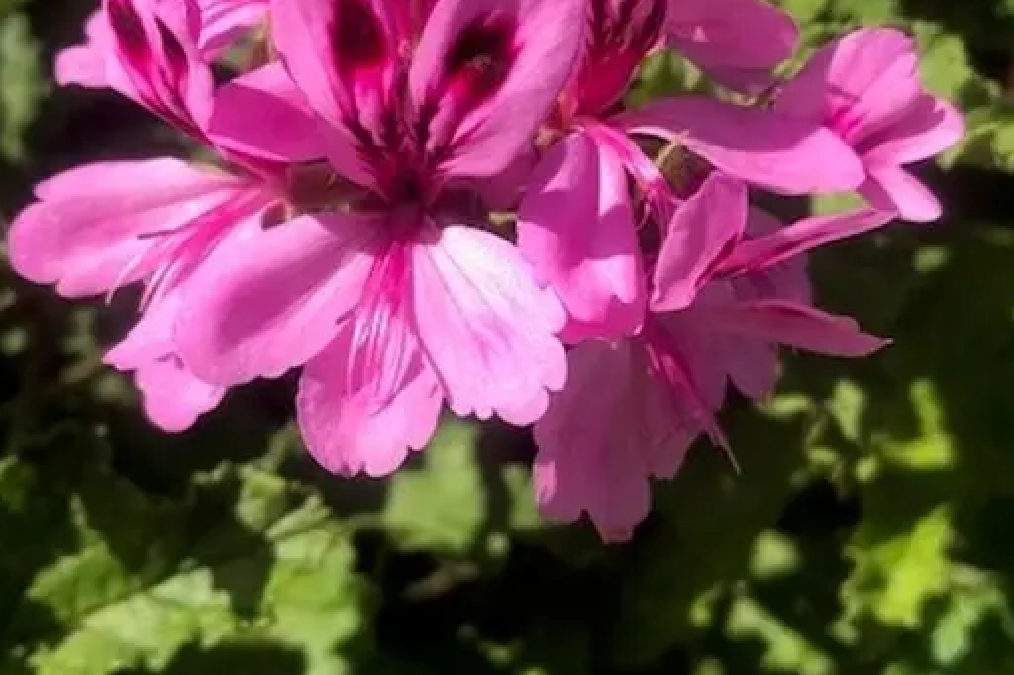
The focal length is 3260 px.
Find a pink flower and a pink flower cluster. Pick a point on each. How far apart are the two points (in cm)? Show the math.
Pink flower: at (620, 38), depth ≈ 27.0 cm
Pink flower cluster: at (470, 145), depth ≈ 26.1 cm
Offset across the image ≈ 1.5 cm
Depth offset = 27.0 - 26.1 = 0.9 cm
Total distance = sqrt(offset across the image^2 + depth offset^2) = sqrt(1.5^2 + 0.9^2) = 1.7 cm
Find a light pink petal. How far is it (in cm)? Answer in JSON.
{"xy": [335, 30], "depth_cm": 25.6}
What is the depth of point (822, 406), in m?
0.349
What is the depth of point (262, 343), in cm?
26.0
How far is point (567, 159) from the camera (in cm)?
26.1
